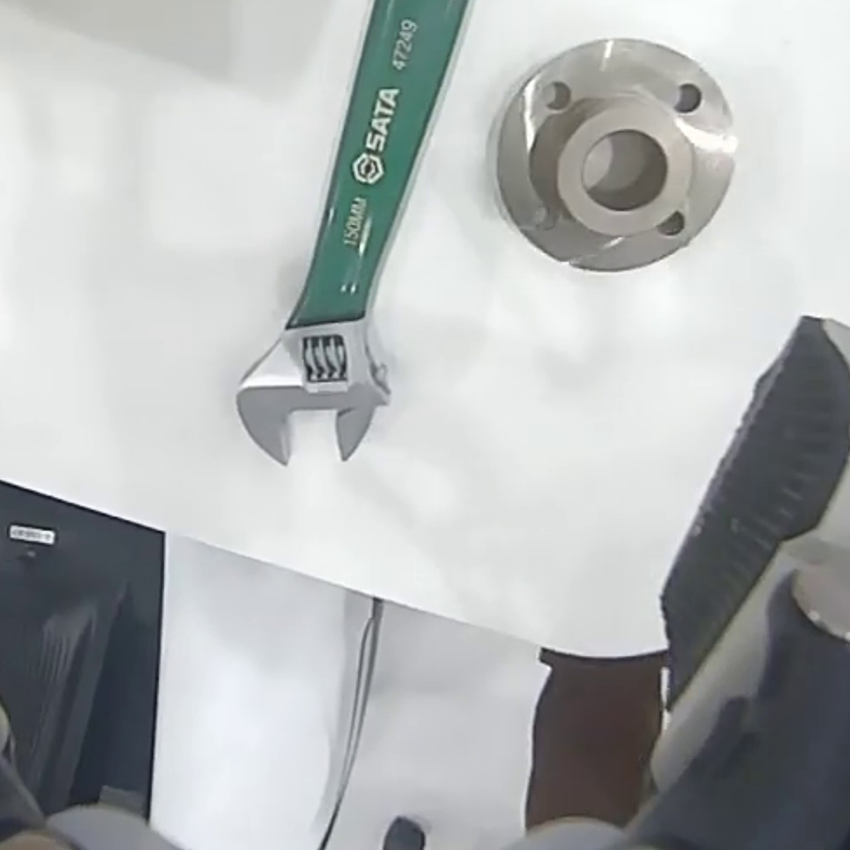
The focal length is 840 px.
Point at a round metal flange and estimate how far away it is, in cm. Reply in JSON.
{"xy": [616, 152], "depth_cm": 19.0}
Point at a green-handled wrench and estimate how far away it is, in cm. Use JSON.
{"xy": [322, 363], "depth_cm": 23.3}
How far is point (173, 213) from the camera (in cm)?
23.2
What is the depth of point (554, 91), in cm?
20.0
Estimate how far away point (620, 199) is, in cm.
19.3
